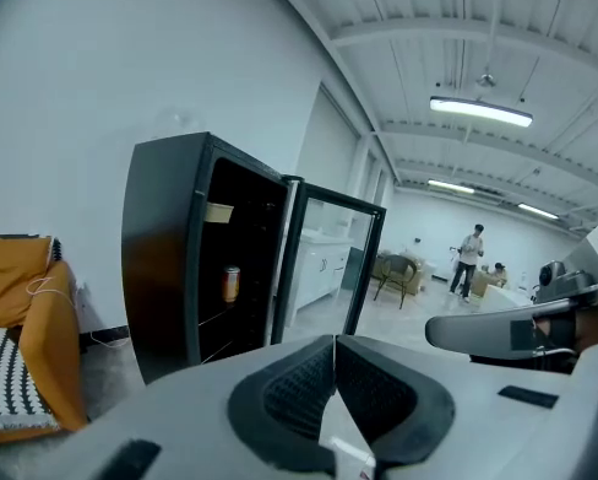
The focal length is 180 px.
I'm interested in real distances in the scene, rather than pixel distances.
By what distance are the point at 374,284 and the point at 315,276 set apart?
2.535 m

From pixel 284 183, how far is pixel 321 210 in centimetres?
16.6

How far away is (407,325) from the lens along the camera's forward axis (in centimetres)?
183.1

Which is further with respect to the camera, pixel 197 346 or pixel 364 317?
pixel 364 317

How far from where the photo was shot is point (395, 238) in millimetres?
4410

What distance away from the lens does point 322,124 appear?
212.5cm

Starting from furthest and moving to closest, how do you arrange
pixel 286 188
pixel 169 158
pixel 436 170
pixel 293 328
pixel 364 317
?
pixel 436 170 → pixel 364 317 → pixel 293 328 → pixel 286 188 → pixel 169 158

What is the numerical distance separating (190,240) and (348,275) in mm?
615

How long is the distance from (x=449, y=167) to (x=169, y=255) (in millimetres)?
4992

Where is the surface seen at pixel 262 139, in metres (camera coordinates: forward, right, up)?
(1.338, -0.293, 0.765)

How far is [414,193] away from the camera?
4170 mm

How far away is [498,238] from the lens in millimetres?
3162

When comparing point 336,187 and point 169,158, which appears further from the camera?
point 336,187

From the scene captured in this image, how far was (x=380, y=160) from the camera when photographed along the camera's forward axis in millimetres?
3604

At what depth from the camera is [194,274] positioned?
34.7cm

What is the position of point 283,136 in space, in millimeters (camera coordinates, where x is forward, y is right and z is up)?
(1525, -154, 899)

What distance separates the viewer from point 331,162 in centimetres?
250.1

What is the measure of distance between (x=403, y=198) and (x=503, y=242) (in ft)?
9.988

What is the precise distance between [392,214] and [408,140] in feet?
6.517

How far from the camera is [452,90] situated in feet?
4.672

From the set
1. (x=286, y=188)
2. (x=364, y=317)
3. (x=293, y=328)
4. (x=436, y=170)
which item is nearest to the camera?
(x=286, y=188)

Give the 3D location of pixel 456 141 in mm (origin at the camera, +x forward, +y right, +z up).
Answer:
(2102, 2428, 1622)

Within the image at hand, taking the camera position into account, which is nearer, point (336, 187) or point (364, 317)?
point (364, 317)
